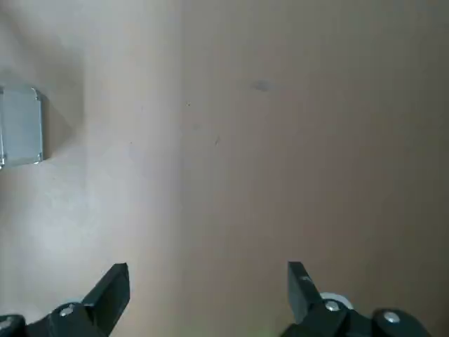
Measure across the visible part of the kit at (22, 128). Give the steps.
True size: about 15.7 cm
Edges: (22, 85), (22, 164)
Apparent size = 164 - 85 = 79 px
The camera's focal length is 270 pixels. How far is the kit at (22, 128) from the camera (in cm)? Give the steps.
Distance from the camera = focal length * true size / apparent size = 270 * 15.7 / 79 = 53.7 cm
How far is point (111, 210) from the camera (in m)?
0.627
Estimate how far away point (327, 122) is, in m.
0.602
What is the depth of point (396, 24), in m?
0.575
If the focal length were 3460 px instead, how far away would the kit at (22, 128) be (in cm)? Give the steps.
Distance from the camera = focal length * true size / apparent size = 3460 * 15.7 / 79 = 687.6 cm
